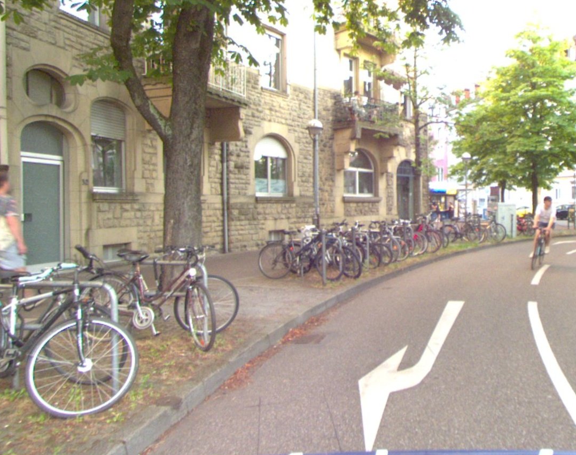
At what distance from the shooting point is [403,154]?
21.3 meters

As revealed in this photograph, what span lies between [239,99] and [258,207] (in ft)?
11.2

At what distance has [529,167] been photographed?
23.5 metres

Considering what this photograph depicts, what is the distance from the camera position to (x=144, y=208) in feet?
39.7

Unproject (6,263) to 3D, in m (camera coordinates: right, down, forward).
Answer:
(-3.47, 0.44, 7.07)

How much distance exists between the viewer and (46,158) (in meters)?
10.3

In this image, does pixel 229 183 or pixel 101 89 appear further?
pixel 229 183

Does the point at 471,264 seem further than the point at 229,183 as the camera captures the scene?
No

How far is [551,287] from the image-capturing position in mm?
8788

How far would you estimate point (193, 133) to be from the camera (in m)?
7.81

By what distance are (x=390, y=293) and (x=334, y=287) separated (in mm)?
1087

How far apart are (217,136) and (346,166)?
5948mm

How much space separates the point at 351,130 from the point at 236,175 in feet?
17.8

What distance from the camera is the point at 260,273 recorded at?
11.5m

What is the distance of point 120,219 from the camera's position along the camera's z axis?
37.9ft

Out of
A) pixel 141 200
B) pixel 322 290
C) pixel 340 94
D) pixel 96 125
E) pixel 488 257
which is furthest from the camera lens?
pixel 340 94

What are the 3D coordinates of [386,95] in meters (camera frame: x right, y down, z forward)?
(4.36, -5.71, 20.46)

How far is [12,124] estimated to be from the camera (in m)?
9.25

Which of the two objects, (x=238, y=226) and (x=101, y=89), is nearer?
(x=101, y=89)

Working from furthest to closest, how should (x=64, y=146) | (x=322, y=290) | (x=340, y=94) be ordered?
1. (x=340, y=94)
2. (x=64, y=146)
3. (x=322, y=290)

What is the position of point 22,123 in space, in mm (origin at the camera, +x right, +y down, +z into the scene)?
(-4459, -1836, 9463)

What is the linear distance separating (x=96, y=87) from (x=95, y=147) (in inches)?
223

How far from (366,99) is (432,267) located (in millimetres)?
8331
